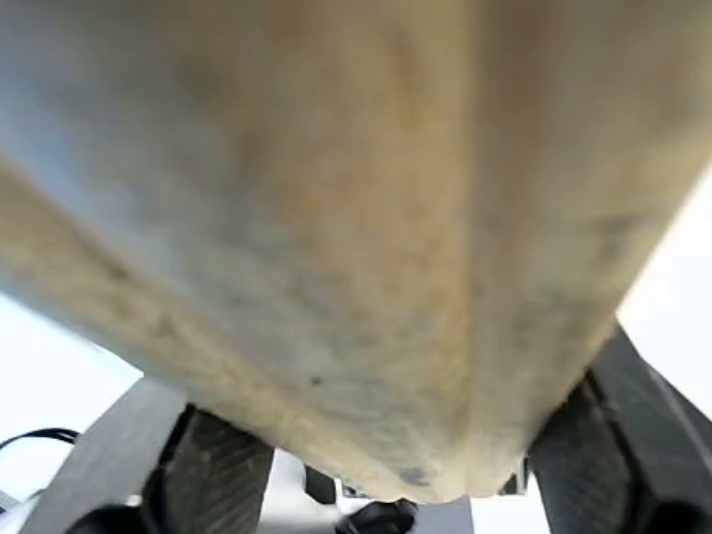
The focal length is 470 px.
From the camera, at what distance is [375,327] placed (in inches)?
2.01

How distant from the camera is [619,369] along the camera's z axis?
2.38 inches

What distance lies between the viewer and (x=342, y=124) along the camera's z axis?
3.6 cm

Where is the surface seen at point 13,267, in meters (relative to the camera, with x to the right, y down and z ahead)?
(-0.029, 0.000, 0.044)

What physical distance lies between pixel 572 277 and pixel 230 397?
0.04 m

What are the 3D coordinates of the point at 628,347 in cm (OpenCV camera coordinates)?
(3.8, 1.1, 6.3)

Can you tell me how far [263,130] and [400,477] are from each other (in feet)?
0.23

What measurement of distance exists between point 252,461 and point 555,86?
0.07 metres

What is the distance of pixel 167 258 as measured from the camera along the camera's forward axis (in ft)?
0.15

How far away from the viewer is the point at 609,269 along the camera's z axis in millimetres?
46

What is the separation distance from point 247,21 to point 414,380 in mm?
43

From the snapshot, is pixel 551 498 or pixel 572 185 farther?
pixel 551 498

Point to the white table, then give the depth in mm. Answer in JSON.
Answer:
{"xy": [703, 358], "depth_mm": 365}

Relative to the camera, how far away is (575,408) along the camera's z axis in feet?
0.20

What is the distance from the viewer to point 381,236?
0.138 feet

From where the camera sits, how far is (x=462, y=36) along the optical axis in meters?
0.03

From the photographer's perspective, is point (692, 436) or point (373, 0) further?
point (692, 436)
